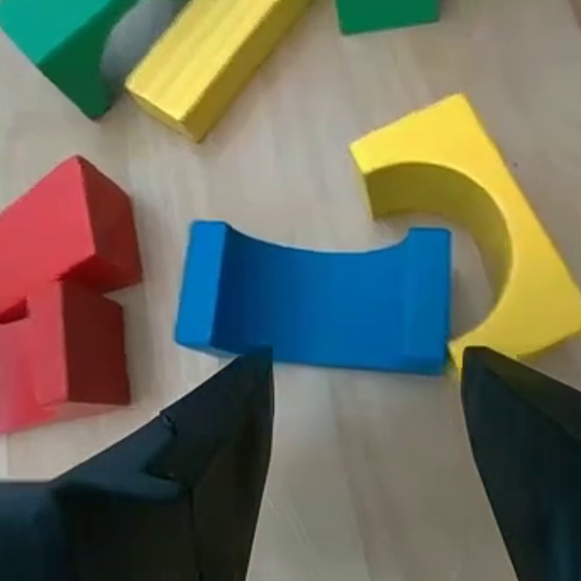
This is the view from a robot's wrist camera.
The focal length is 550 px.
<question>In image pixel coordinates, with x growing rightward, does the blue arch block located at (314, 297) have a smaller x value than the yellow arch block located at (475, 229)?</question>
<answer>yes</answer>
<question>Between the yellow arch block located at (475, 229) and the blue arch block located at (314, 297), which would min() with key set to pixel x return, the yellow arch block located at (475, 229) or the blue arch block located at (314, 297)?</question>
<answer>the blue arch block</answer>
